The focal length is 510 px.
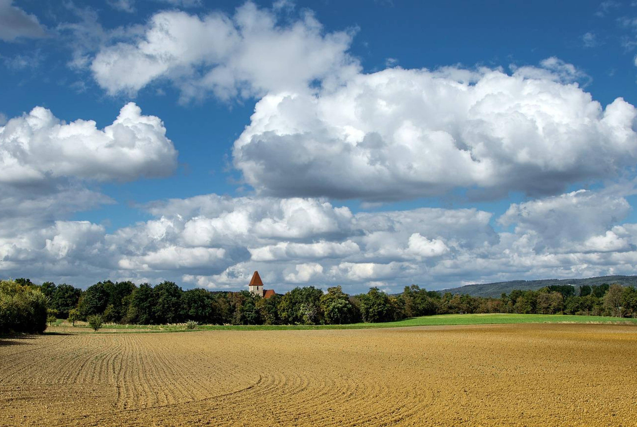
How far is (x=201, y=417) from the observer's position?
1609cm

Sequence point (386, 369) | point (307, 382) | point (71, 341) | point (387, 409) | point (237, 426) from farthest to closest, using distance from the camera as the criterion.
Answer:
point (71, 341)
point (386, 369)
point (307, 382)
point (387, 409)
point (237, 426)

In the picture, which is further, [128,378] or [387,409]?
[128,378]

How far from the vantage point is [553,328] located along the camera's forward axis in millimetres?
78812

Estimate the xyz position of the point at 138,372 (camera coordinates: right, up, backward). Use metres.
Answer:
(-10.13, -8.92, -28.45)

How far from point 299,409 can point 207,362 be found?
58.0 feet

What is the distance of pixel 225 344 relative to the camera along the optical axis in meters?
51.7

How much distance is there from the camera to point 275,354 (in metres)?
39.2

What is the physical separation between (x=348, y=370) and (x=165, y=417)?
14.4 m

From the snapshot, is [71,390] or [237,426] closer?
[237,426]

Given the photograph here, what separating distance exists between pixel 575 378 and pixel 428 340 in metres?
30.2

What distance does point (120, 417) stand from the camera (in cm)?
1596

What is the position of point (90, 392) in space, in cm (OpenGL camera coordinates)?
(-934, -731, -2070)

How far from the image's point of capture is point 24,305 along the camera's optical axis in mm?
63312

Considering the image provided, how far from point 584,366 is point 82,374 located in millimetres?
28807

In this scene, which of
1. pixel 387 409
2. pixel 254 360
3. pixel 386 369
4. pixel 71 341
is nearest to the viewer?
pixel 387 409

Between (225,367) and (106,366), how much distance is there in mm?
7062

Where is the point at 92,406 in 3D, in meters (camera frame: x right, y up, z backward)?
(-7.90, -6.75, -17.67)

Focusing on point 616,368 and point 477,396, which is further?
point 616,368

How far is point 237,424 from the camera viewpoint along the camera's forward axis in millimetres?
15422

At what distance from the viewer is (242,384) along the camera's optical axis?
2350 cm

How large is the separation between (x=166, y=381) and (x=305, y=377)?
6.91 metres

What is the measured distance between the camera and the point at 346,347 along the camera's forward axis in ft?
150
